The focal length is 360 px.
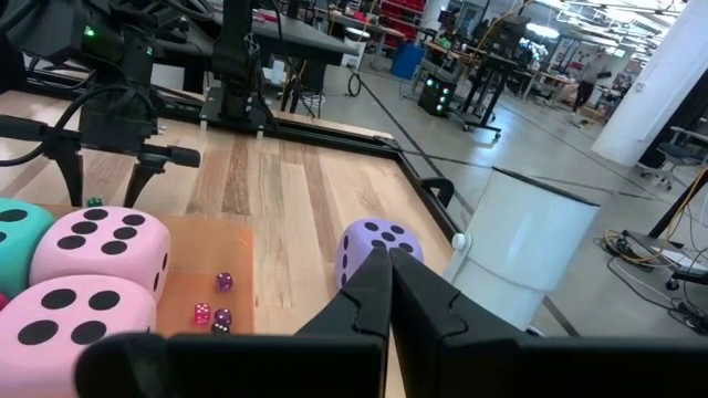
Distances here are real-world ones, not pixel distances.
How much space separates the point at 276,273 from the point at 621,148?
223.29 inches

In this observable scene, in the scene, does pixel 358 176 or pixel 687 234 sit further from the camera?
pixel 687 234

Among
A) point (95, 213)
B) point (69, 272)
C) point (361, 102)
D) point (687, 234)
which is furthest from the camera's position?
point (361, 102)

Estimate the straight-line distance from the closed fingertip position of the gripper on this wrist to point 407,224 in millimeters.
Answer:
502

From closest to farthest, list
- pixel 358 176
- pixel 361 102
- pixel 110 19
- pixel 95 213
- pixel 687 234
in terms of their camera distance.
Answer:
1. pixel 95 213
2. pixel 110 19
3. pixel 358 176
4. pixel 687 234
5. pixel 361 102

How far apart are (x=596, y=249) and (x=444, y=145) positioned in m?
1.73

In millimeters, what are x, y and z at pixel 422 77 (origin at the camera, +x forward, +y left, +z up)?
(5318, -992, 1819)

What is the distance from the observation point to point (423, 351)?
0.07 metres

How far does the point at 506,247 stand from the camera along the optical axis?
13.55 inches

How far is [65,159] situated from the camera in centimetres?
36.4

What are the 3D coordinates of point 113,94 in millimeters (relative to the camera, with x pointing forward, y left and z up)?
(370, 251, 110)

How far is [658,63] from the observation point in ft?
14.09

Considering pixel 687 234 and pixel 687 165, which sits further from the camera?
pixel 687 165

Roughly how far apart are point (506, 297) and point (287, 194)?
359 millimetres

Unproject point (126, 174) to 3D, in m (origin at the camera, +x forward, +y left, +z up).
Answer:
(0.498, 0.320, 0.037)

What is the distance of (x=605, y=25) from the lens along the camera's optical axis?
501.3cm

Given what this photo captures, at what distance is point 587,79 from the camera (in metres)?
5.26

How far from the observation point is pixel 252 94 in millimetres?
725

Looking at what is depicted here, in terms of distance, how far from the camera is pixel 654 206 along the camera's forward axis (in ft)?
13.46

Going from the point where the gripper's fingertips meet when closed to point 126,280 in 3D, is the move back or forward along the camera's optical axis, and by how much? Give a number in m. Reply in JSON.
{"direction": "forward", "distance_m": 0.151}

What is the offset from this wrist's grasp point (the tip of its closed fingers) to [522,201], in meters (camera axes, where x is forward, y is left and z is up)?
(0.227, -0.147, 0.017)

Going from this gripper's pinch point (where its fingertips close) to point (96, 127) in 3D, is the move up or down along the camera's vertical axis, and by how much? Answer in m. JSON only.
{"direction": "up", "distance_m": 0.094}

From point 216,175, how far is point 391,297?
540mm

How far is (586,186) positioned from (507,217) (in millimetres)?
4476

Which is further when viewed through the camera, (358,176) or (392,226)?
(358,176)

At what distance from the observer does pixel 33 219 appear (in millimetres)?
283

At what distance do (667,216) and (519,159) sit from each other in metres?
1.60
